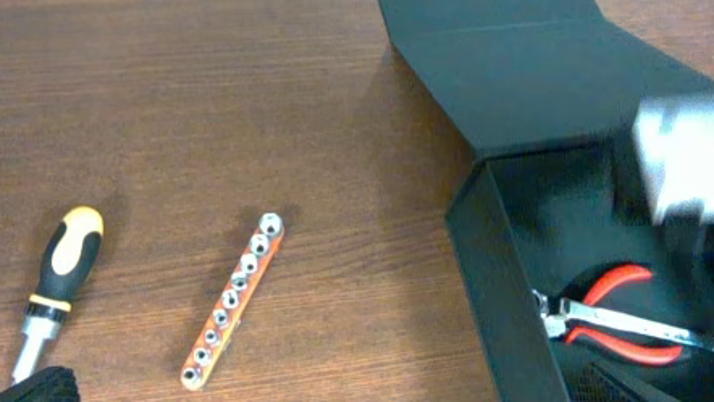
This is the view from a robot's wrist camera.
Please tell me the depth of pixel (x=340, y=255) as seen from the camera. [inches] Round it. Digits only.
14
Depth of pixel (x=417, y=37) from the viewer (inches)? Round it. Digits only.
18
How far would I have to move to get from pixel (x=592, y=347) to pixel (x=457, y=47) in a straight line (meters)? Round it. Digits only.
0.25
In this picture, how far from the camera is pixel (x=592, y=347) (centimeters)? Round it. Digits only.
35
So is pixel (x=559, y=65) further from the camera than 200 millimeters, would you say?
yep
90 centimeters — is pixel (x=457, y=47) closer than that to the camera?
yep
